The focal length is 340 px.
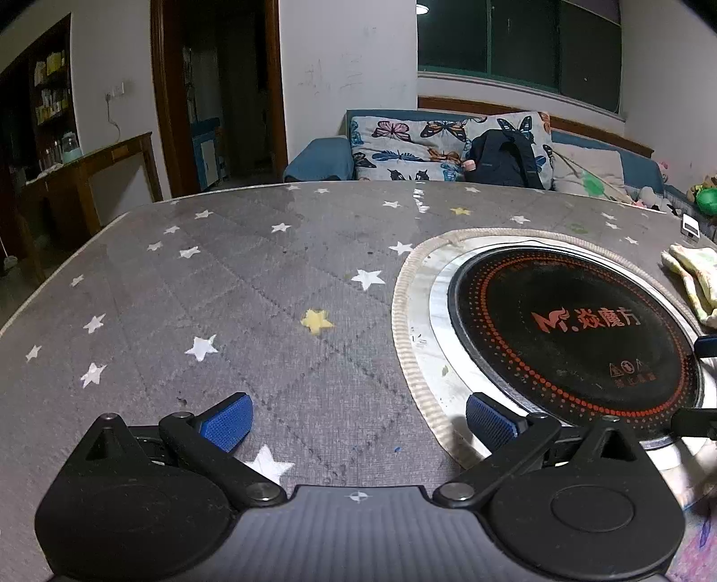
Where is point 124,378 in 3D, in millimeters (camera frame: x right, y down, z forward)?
(-135, 36, 154)

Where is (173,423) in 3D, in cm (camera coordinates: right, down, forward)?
(-5.6, 3.2, 8.5)

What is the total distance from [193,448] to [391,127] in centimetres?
166.5

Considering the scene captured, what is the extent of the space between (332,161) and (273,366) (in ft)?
3.633

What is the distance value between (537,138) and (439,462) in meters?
1.826

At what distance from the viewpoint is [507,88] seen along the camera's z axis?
1688 millimetres

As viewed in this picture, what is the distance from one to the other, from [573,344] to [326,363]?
0.153 m

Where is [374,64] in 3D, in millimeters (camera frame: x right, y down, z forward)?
(76, -1319, 1380)

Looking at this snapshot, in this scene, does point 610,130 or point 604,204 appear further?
point 610,130

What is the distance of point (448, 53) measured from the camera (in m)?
1.767

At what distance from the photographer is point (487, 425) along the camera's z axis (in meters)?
0.110

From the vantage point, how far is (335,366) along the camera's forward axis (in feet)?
0.544

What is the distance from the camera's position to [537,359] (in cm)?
17.1

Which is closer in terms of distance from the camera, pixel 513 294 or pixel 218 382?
pixel 218 382

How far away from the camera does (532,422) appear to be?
89 millimetres

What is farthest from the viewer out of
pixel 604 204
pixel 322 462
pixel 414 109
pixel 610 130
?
pixel 610 130

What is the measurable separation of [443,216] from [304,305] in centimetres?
19.7

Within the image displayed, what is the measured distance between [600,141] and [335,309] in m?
2.233

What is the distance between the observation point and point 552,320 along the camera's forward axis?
0.199m

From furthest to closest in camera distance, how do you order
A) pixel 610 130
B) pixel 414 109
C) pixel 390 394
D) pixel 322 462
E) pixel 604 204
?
pixel 610 130 > pixel 414 109 > pixel 604 204 > pixel 390 394 > pixel 322 462

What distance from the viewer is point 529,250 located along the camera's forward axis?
27.9 centimetres

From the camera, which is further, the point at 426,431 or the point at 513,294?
the point at 513,294

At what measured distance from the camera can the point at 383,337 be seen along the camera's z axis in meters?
0.183
